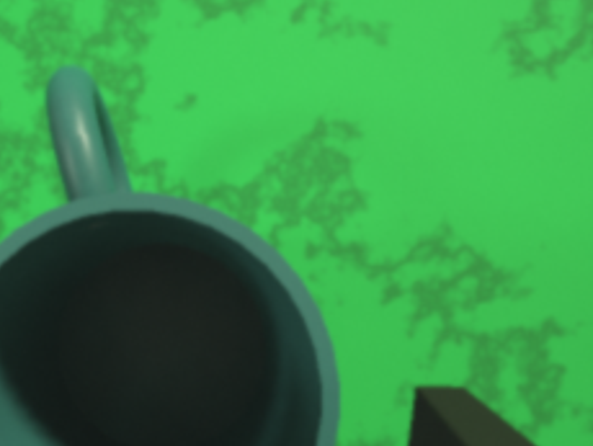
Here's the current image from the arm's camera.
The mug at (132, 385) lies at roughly 0.19 m from the camera.
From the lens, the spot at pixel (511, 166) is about 0.22 m away.
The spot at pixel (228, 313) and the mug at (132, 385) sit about 0.04 m from each other.
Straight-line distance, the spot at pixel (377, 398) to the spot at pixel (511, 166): 0.08 m.
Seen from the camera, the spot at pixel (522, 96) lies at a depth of 0.22 m.
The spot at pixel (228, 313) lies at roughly 0.20 m from the camera.
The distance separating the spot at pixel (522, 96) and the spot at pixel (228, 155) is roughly 0.09 m.
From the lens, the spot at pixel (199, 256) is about 0.20 m away.
